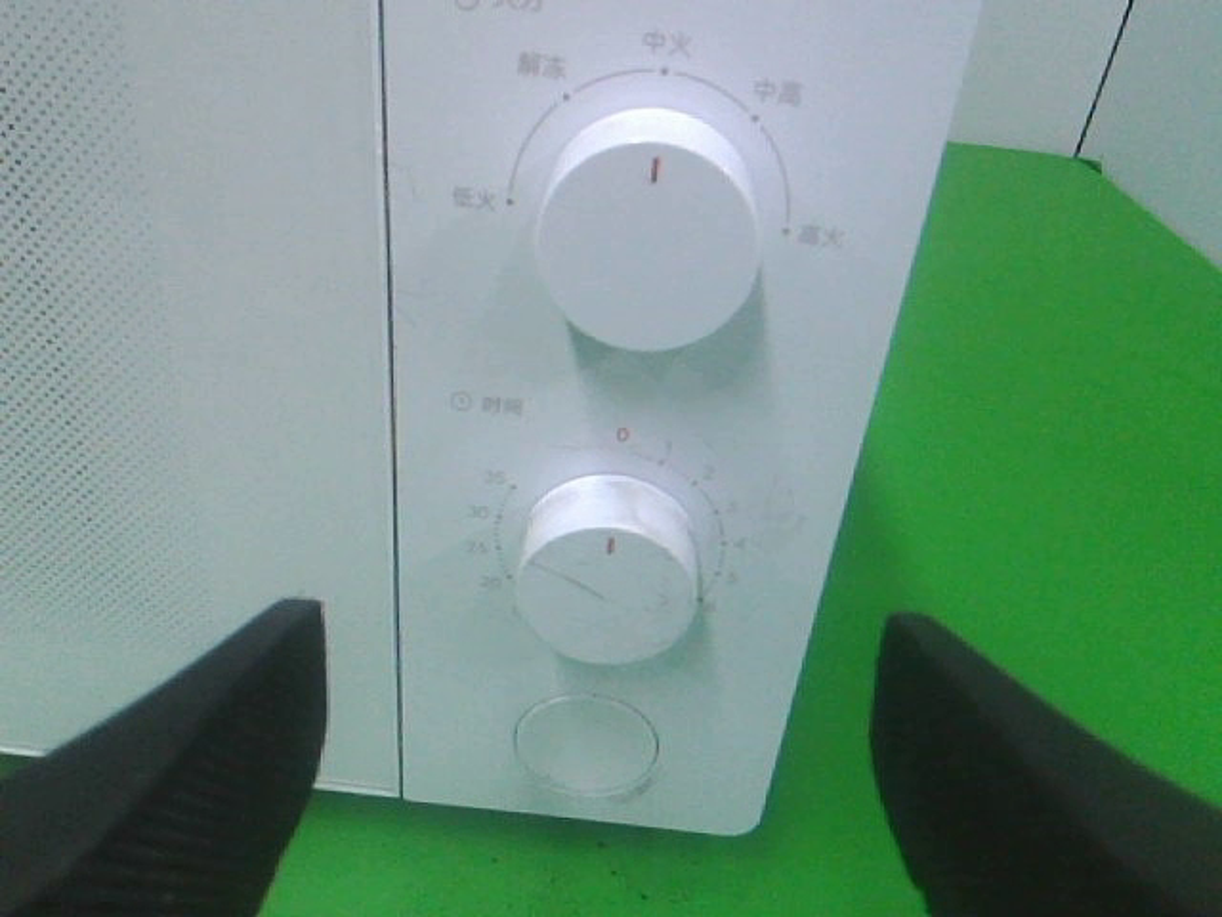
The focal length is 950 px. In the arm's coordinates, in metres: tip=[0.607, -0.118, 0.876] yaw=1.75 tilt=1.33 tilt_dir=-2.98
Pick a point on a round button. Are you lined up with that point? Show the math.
Round button: pixel (589, 747)
Going straight down, the gripper lands: below the image
Gap right in the image ≈ 0.007 m
Gap up in the image ≈ 0.068 m
Image right, in the arm's axes = (cos(yaw), sin(yaw)) = (cos(1.75), sin(1.75)) = (-0.178, 0.984)
Image up, in the arm's axes = (-sin(yaw), cos(yaw)) = (-0.984, -0.178)
Move = gap right × image right + gap up × image up = 0.007 × (-0.178, 0.984) + 0.068 × (-0.984, -0.178) = (-0.068, -0.005) m
Target = tip + move = (0.607, -0.118) + (-0.068, -0.005) = (0.539, -0.123) m
Length of the move = √((-0.068)² + (-0.005)²) = 0.068 m
Lined up (within 0.02 m)? 0.068 ≥ 0.02, so no
